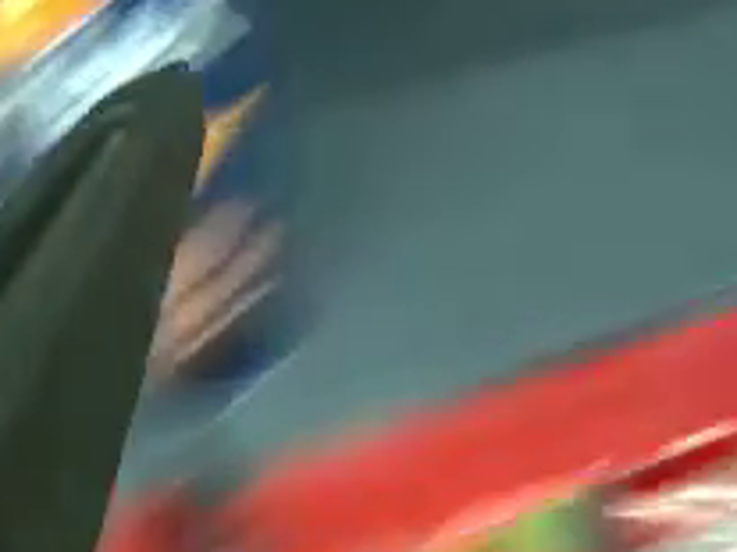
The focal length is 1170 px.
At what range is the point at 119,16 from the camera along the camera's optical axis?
257mm

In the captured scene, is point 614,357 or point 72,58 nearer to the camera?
point 72,58

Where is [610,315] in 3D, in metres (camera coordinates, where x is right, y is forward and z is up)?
(0.075, 0.355, -0.013)

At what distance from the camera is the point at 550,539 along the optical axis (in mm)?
712

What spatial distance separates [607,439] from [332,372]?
0.277ft

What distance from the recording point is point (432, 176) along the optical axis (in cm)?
40.5

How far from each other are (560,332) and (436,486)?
0.188ft

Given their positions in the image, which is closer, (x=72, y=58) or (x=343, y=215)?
(x=72, y=58)

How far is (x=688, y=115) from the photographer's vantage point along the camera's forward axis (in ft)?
1.368

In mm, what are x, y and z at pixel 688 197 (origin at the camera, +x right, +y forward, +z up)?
(109, 387, 26)

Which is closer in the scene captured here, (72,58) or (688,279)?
(72,58)

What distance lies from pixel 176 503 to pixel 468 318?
0.097 m

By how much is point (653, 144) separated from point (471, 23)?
0.100 metres

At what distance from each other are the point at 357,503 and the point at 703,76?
21.1 centimetres

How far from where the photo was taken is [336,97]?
0.438 m

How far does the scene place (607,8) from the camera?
0.467m

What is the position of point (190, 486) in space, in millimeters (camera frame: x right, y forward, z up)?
(-46, 332, -56)

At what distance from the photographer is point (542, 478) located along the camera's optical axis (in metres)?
0.352

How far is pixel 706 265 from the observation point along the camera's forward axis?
36.5 centimetres

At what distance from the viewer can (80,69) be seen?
26.2cm

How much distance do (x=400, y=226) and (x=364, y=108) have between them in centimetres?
6.4
